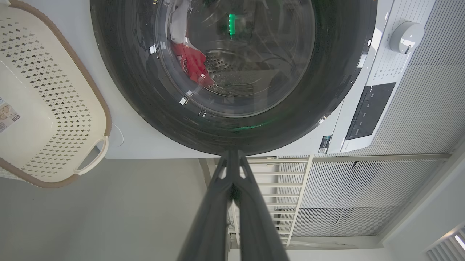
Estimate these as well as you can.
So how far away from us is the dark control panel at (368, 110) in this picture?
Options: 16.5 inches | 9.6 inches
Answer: 16.5 inches
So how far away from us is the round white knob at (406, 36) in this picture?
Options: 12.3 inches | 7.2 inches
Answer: 12.3 inches
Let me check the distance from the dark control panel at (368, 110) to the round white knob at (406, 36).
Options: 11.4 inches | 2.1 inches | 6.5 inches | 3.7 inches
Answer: 6.5 inches
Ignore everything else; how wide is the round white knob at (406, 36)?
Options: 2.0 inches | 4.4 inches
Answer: 2.0 inches
